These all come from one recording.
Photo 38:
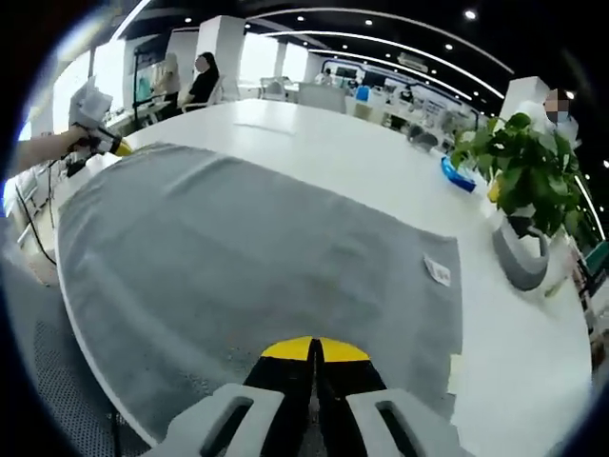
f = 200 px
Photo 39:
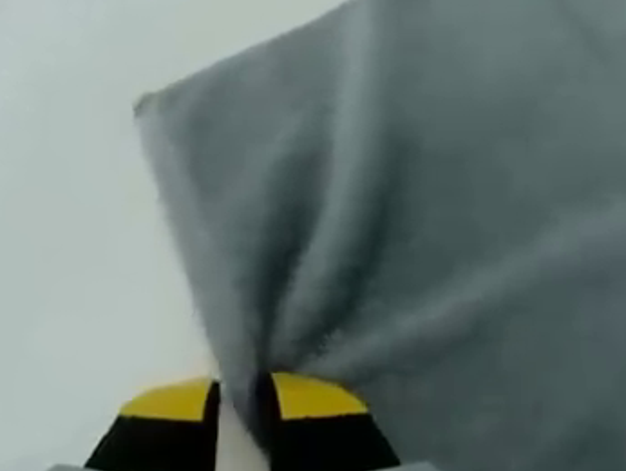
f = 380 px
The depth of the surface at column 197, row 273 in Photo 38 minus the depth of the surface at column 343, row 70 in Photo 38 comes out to -3.81 m.
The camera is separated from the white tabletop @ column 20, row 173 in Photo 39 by 0.20 m.
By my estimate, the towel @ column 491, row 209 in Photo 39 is 0.15 m from the camera.
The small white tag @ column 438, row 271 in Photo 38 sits 0.20 m from the camera.
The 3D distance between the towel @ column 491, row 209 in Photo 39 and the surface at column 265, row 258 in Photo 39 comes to 0.10 m.
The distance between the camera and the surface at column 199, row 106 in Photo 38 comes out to 1.51 m.
